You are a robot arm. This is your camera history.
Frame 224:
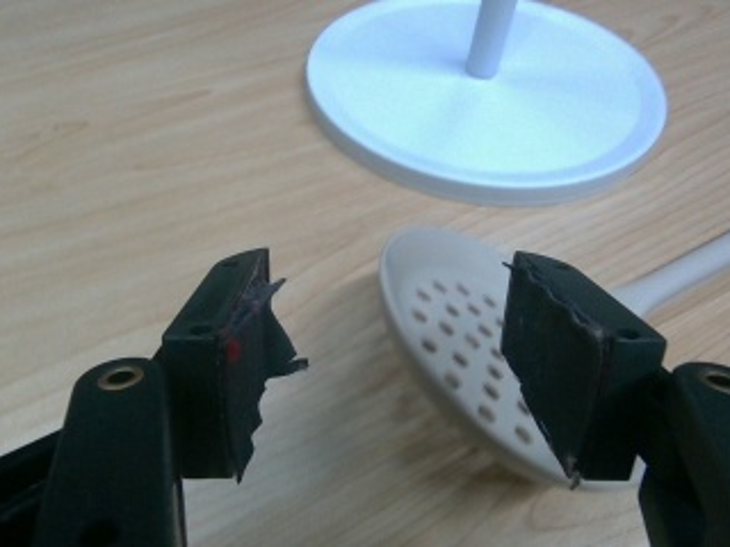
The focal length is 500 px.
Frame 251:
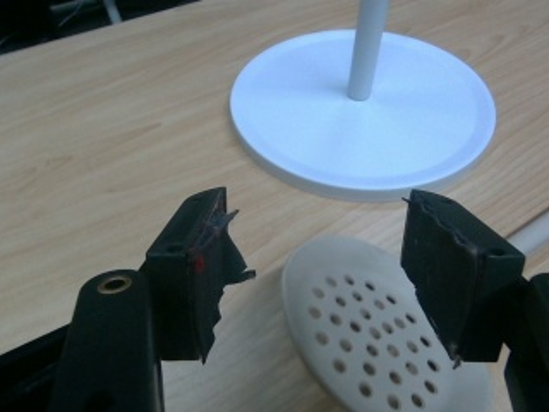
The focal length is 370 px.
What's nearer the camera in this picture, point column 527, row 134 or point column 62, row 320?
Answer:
point column 62, row 320
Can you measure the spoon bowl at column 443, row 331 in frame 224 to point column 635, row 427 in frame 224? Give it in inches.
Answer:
3.3
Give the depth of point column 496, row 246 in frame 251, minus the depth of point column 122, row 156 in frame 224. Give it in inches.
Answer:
-7.4
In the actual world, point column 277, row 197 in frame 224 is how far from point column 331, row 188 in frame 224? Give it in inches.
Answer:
1.1
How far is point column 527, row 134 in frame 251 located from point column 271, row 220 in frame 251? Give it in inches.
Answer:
8.3
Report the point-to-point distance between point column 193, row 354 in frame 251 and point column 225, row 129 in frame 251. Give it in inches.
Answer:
9.6
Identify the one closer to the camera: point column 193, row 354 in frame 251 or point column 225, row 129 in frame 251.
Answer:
point column 193, row 354 in frame 251
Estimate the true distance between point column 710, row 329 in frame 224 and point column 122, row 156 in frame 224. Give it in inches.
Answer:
11.5
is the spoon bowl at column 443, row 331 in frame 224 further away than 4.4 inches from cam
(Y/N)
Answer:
Y
